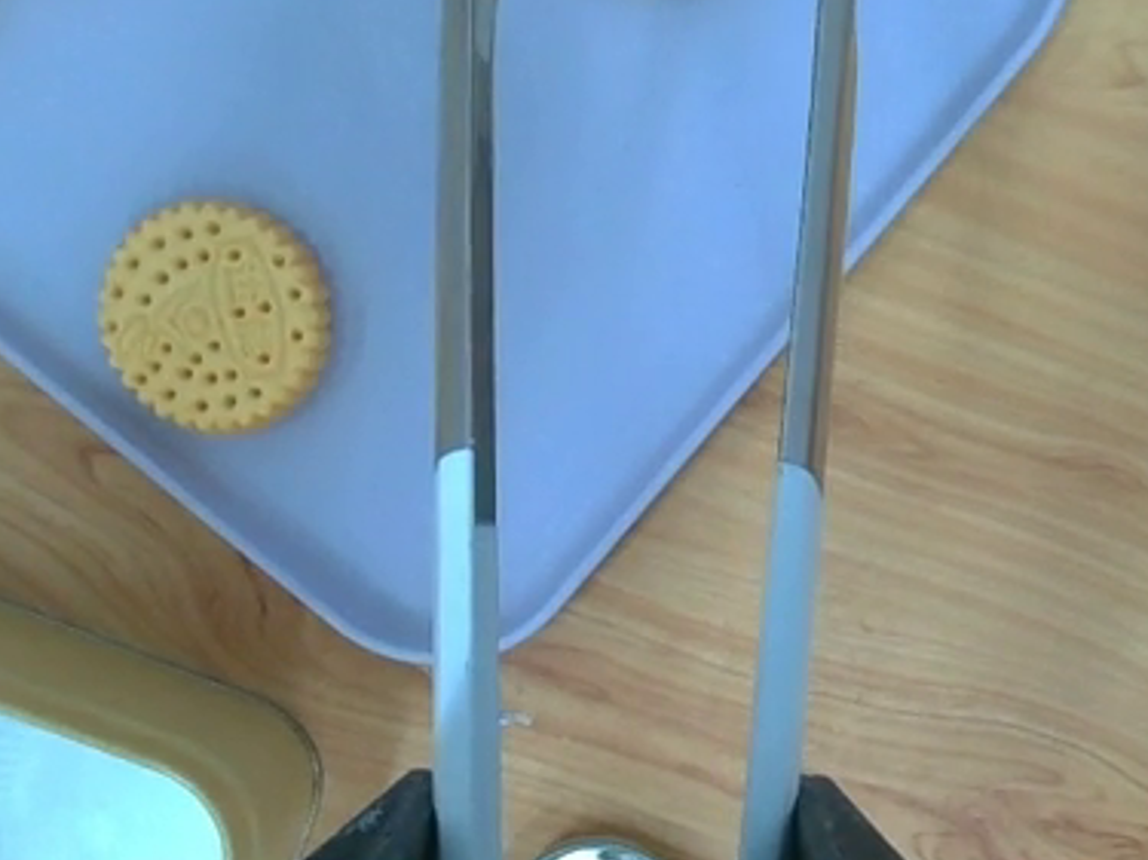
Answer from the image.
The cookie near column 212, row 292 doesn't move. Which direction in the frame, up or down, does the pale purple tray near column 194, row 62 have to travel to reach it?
down
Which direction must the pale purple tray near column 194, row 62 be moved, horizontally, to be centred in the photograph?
right
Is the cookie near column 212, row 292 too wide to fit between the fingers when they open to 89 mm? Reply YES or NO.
NO
